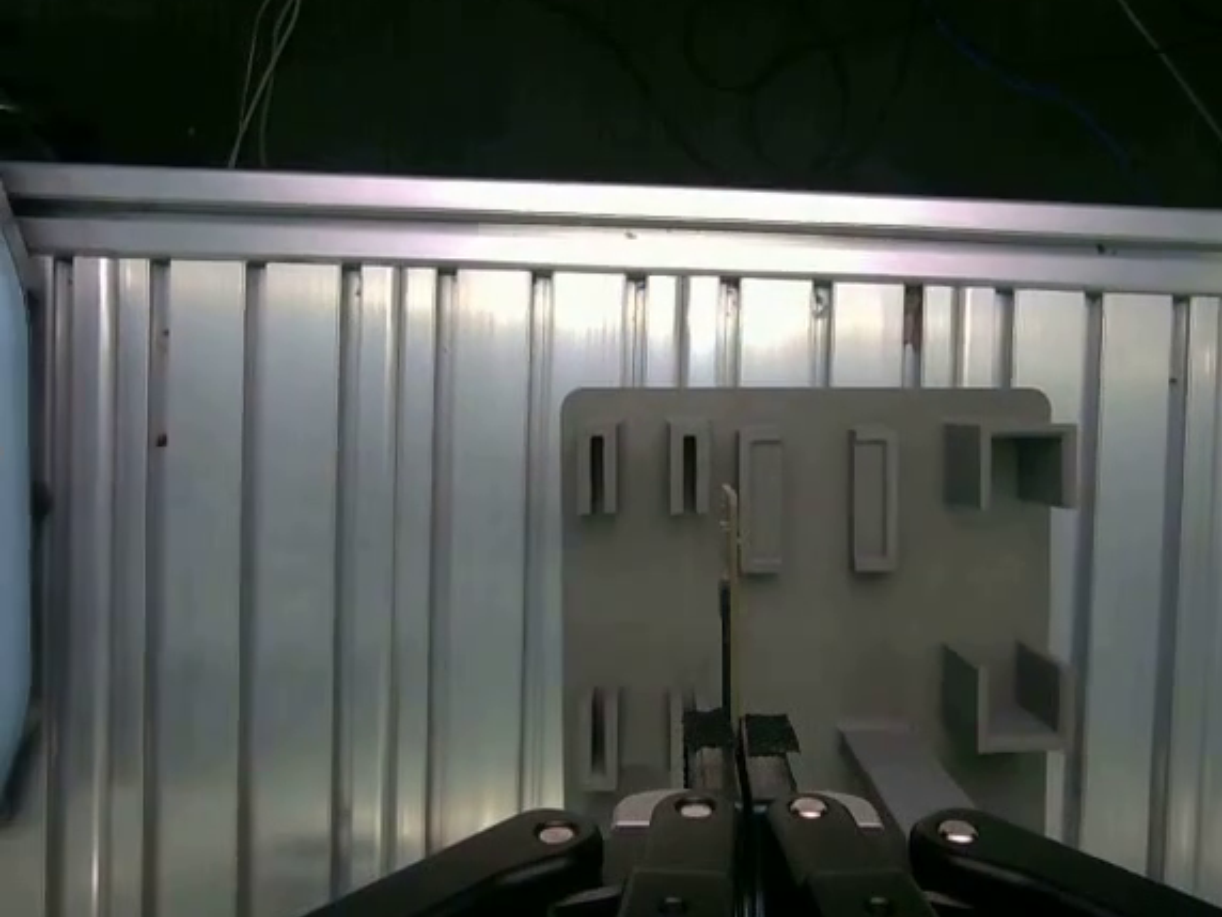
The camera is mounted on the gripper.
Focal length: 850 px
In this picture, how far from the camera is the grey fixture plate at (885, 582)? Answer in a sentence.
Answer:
From the lens, the grey fixture plate at (885, 582) is about 35.7 cm away.
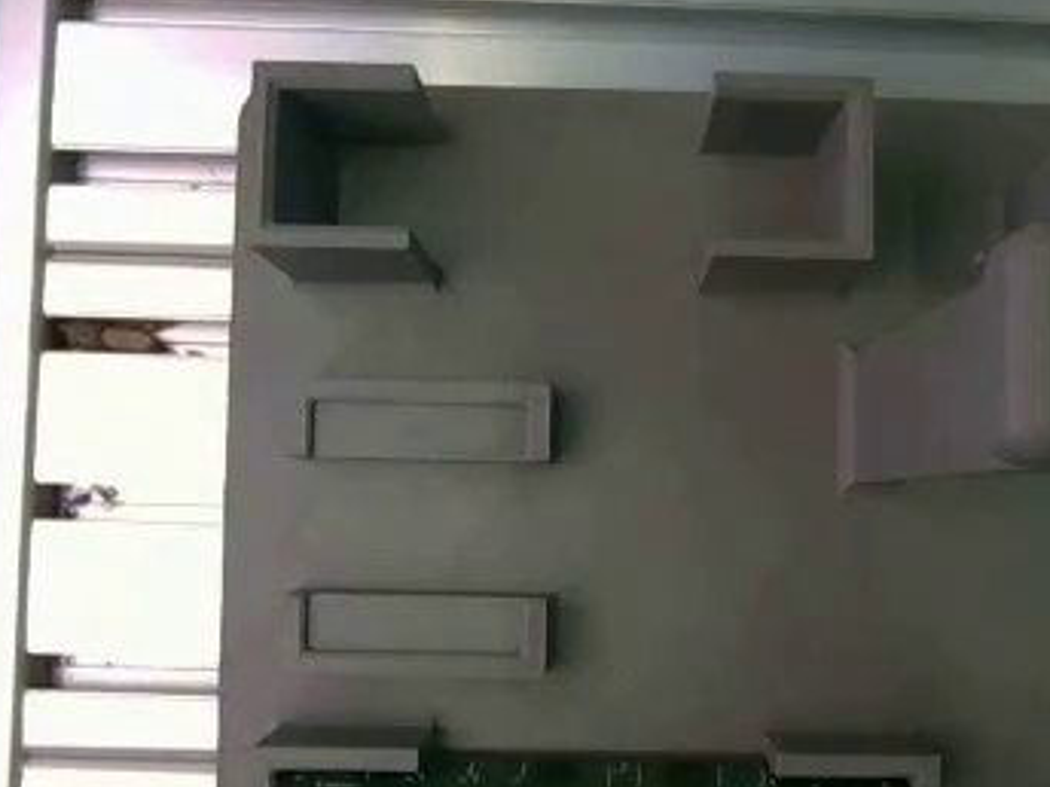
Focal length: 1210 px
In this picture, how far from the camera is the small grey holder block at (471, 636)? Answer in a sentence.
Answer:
From the lens, the small grey holder block at (471, 636) is about 26.6 cm away.
